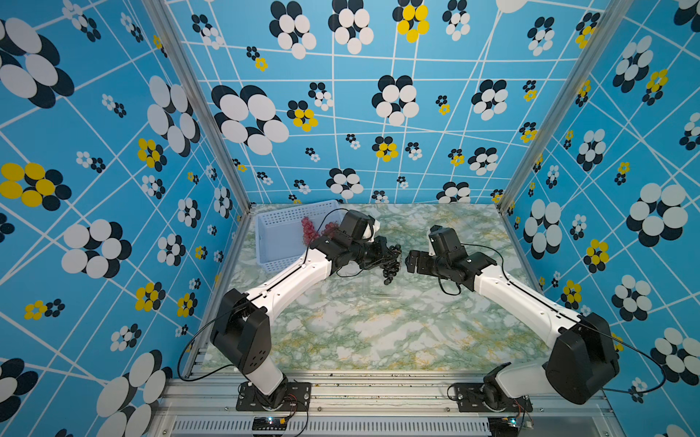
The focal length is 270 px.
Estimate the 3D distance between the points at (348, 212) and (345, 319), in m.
0.432
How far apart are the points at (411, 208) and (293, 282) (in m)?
0.827
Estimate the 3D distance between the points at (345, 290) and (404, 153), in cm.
58.0
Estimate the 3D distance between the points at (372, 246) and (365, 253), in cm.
3.4
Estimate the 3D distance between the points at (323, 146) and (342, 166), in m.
0.117
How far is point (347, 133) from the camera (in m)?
1.003
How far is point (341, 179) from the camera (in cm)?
116.9
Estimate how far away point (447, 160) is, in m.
1.084
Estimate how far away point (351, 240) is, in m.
0.631
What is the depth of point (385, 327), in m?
0.884
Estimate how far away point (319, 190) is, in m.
1.231
